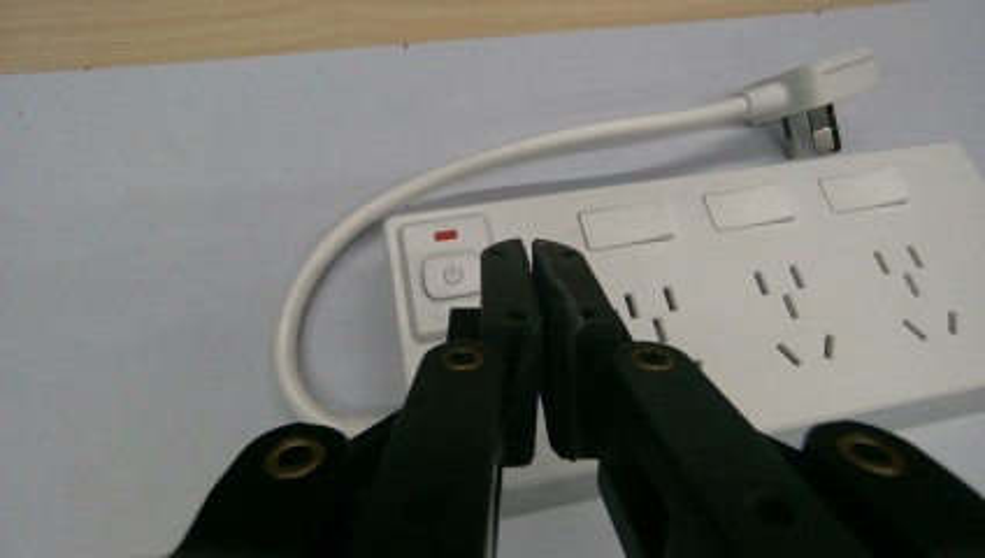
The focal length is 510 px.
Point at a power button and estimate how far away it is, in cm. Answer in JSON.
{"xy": [449, 268], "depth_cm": 15.1}
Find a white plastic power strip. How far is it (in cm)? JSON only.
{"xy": [795, 268], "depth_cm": 16.1}
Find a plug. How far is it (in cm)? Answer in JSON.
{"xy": [804, 89], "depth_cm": 18.2}
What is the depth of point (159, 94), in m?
0.202
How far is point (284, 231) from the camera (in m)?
0.182
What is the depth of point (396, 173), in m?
0.194
